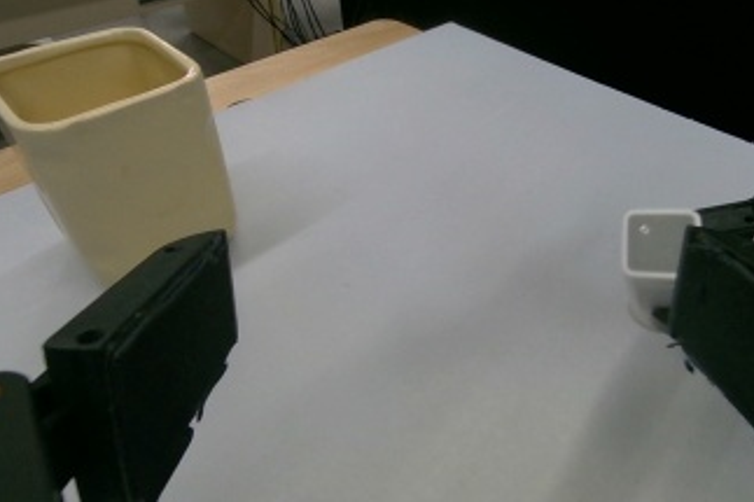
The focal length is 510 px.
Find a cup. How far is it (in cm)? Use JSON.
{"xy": [117, 122], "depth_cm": 21.4}
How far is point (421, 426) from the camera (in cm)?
22.8
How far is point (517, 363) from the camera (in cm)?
25.2
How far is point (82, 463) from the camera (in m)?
0.061
